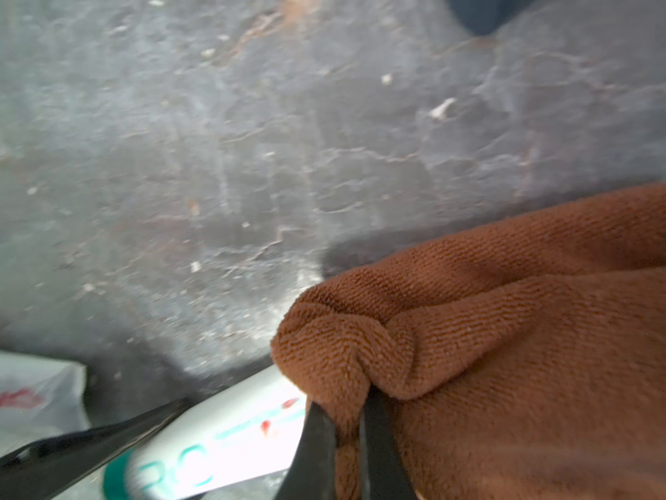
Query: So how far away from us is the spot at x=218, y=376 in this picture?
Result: 0.139 meters.
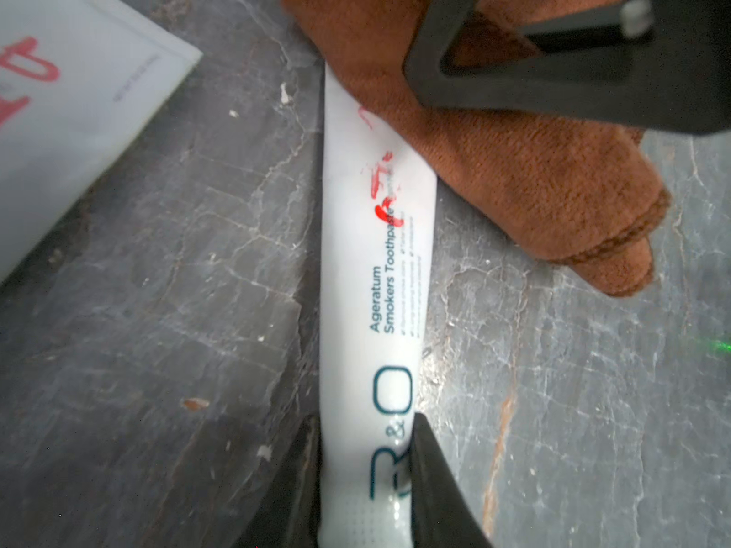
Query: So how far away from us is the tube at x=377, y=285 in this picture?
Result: 0.097 meters.
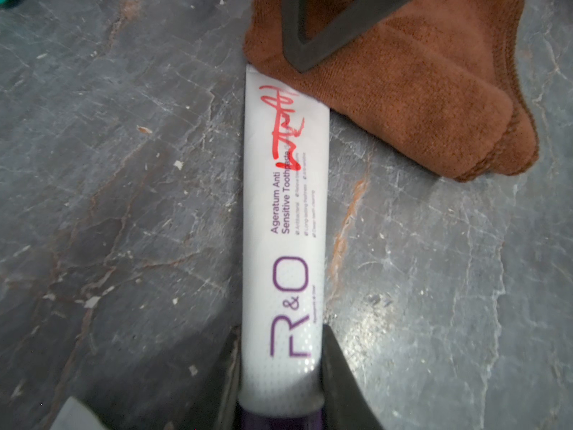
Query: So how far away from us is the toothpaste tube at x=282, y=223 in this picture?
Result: 0.094 meters.
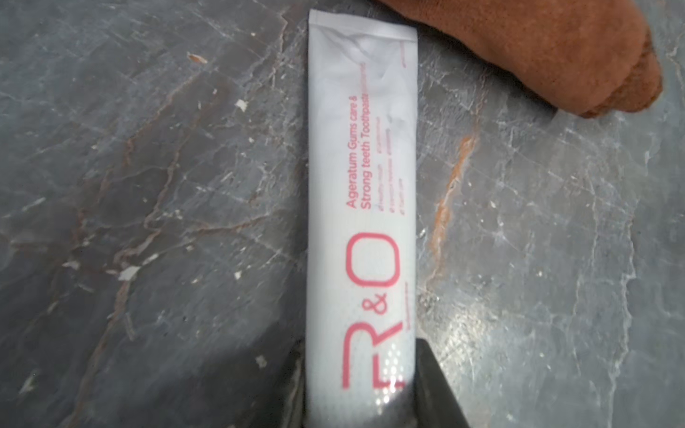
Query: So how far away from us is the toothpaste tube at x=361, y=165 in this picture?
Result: 0.100 meters.
